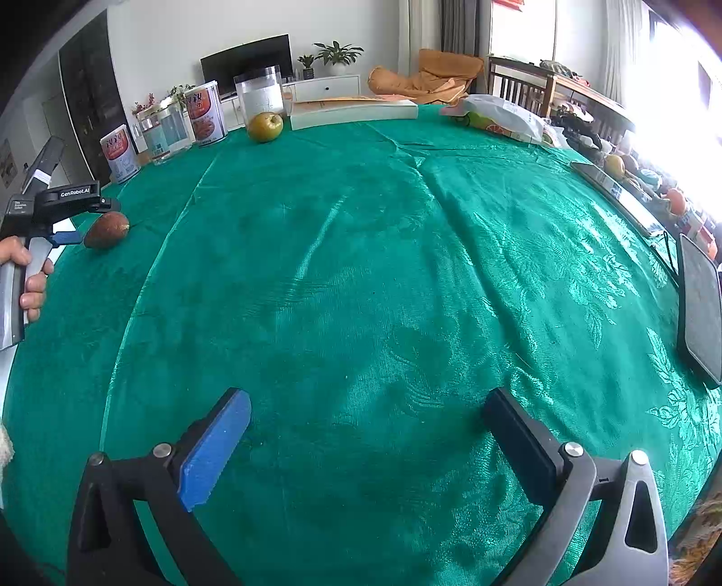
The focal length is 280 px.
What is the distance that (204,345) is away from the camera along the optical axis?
133 millimetres

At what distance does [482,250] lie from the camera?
0.547ft

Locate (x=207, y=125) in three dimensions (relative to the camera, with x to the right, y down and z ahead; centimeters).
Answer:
(-27.7, -32.6, 34.9)

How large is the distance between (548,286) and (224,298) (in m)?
0.201

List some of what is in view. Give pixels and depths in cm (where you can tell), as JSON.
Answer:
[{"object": "bag", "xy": [501, 119], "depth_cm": 30.8}, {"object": "tablet", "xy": [699, 311]}, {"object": "white box", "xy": [352, 112], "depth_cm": 35.2}]

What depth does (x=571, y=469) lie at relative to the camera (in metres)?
0.052

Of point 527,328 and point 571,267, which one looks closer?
point 527,328

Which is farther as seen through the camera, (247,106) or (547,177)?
(247,106)

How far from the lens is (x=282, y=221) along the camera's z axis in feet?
0.641

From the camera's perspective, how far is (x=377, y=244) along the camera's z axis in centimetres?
17.3

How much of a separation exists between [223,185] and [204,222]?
71mm

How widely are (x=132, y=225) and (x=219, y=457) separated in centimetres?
30.9

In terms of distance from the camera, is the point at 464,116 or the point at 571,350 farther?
the point at 464,116

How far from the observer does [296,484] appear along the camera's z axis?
0.093 m

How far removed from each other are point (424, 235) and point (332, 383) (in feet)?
0.372

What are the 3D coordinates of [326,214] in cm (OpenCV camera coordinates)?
(-2.9, -7.1, 19.6)

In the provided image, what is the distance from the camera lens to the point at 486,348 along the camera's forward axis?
126 mm

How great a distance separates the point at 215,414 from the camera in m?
0.083
